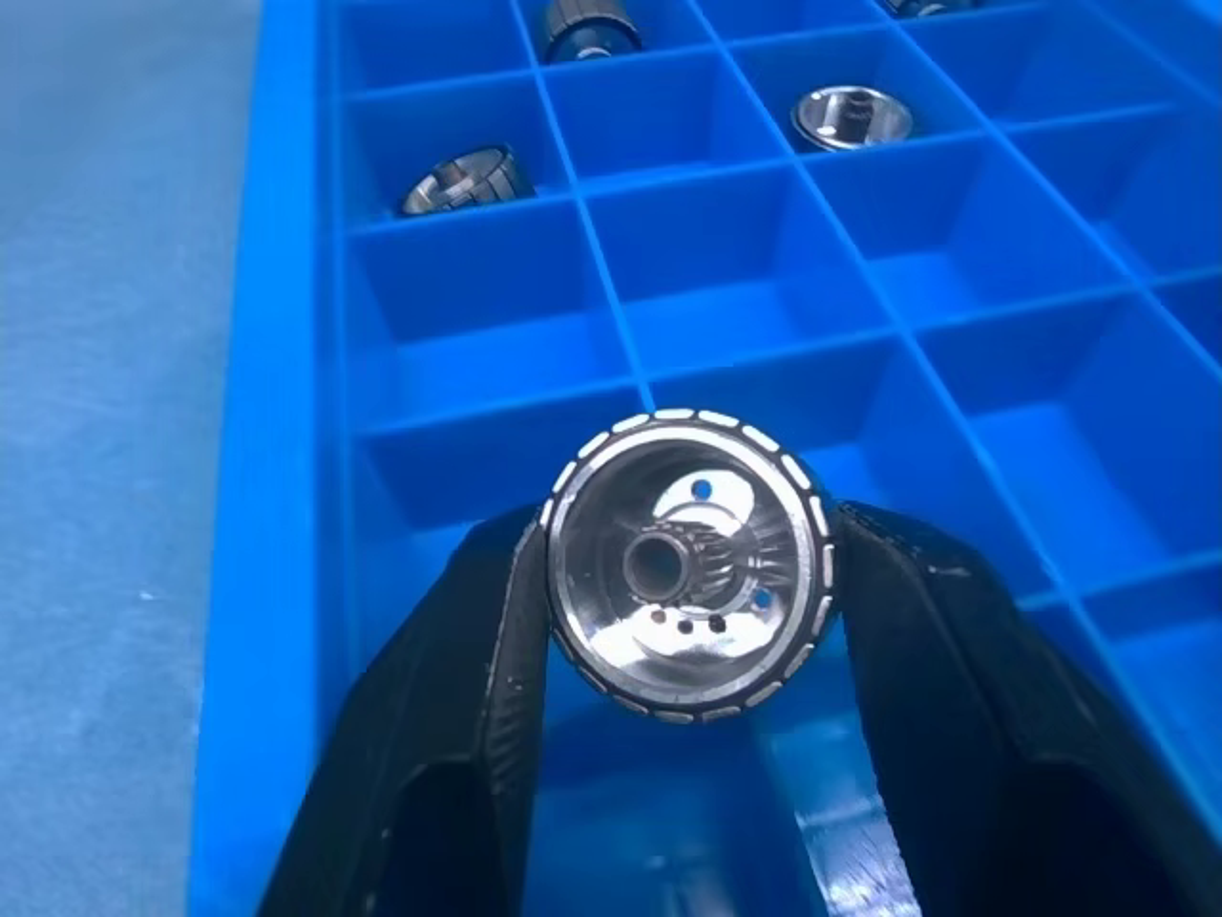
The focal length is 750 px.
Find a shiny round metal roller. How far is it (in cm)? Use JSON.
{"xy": [690, 535], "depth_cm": 10.0}
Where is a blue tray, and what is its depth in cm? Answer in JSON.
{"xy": [804, 304], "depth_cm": 17.4}
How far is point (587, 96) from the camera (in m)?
0.199
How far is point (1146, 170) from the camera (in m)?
0.189
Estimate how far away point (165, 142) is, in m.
0.248
